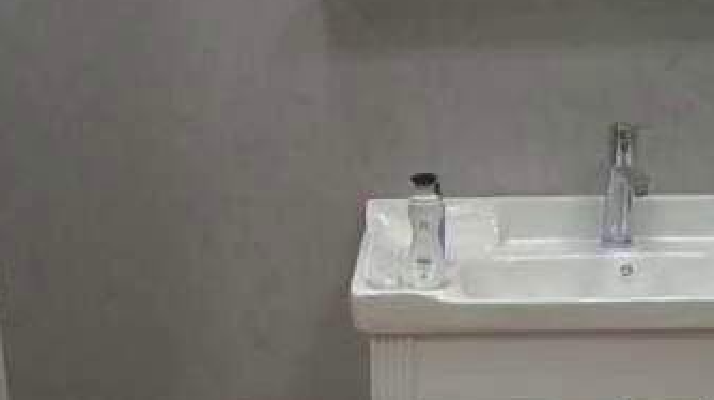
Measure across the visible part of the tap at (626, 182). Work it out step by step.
Real span ≈ 17.4 cm
Edge pixels: (621, 244), (632, 125)
Span in pixels = sqrt((632 - 621)^2 + (244 - 125)^2) = 120 px
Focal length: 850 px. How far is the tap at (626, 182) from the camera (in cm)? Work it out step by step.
Depth = focal length * real span / span in pixels = 850 * 17.4 / 120 = 123.2 cm
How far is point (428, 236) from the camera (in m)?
1.001
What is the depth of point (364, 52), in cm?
124.5
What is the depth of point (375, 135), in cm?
127.0
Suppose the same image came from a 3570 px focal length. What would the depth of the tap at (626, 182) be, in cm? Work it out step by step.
Depth = focal length * real span / span in pixels = 3570 * 17.4 / 120 = 517.6 cm
